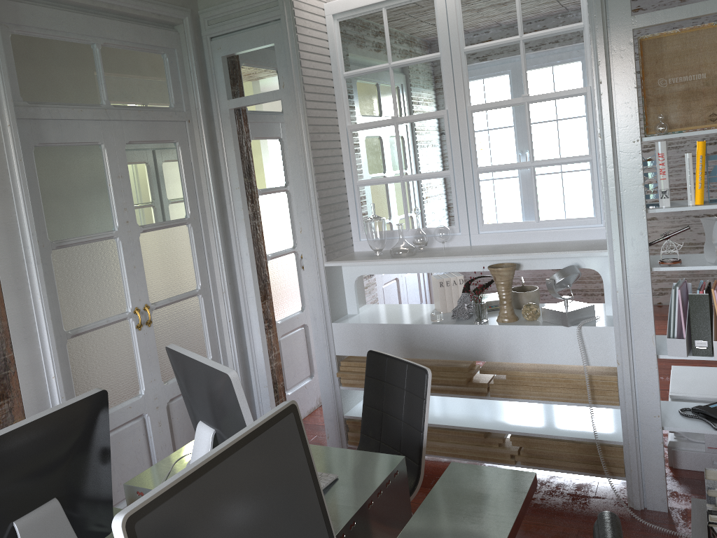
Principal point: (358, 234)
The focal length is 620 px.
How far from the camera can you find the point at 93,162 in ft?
9.81

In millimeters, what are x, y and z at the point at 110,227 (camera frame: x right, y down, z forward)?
(-1223, -34, 3055)

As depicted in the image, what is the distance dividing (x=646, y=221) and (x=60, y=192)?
2.60m

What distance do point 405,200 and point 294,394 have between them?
167 cm

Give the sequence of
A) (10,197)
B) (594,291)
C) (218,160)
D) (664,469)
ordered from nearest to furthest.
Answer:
(10,197)
(664,469)
(218,160)
(594,291)

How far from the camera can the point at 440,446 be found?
130 inches

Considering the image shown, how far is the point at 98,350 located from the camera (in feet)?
9.69

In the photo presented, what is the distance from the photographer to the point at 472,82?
3.28 metres

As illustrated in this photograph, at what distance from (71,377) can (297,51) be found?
1.97m

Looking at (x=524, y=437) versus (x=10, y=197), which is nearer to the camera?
(x=10, y=197)

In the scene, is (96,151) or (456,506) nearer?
(456,506)

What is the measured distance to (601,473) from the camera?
2.92 m

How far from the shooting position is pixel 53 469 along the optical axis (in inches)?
57.6

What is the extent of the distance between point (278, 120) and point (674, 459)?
313 centimetres

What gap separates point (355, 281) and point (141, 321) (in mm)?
1190

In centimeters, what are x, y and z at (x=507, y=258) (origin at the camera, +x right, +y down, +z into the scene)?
(71, 12, 298)

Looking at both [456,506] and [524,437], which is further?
[524,437]

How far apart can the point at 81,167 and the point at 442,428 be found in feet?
7.37

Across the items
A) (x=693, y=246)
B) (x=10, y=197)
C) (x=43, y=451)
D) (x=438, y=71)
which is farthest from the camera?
(x=693, y=246)

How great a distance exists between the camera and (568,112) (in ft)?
10.1

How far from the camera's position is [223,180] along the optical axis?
3.69 m

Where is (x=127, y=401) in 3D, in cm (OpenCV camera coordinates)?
(-115, 83, 308)

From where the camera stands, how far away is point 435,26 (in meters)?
3.33
